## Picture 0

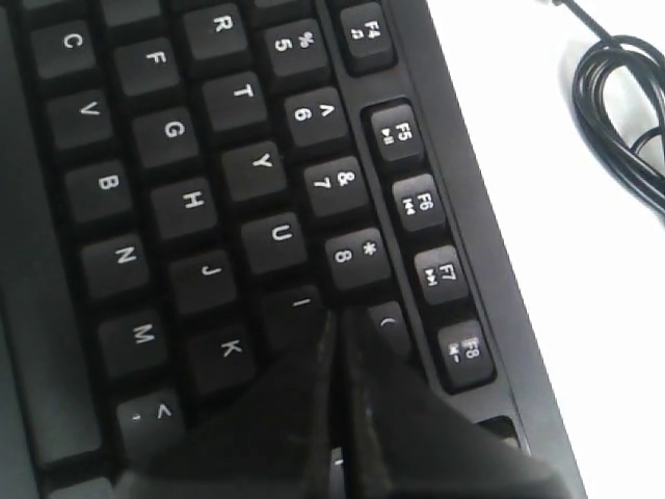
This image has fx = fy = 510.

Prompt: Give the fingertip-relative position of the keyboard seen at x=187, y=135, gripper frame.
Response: Left: 3.8 centimetres; up: 5.0 centimetres; forward: 2.9 centimetres

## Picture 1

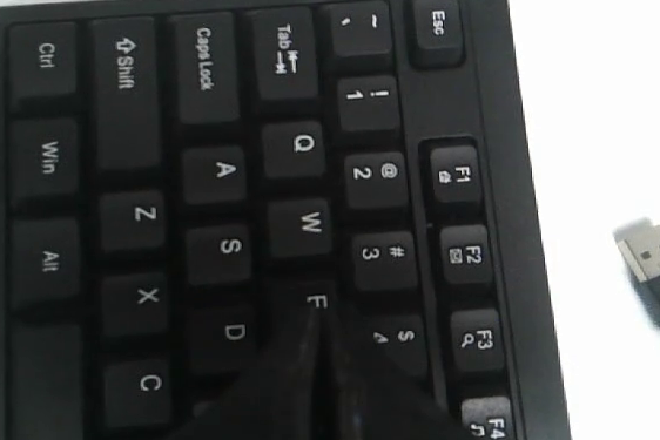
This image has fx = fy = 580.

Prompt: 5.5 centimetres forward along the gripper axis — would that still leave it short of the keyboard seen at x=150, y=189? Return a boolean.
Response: False

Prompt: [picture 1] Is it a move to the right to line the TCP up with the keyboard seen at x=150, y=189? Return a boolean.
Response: False

